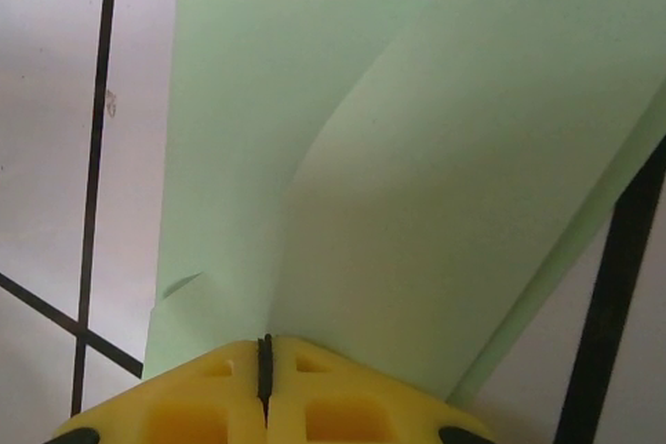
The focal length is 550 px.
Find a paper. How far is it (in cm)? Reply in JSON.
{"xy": [465, 167], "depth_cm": 7.0}
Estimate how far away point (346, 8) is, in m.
0.082
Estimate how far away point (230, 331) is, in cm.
9.8
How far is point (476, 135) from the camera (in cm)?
6.9
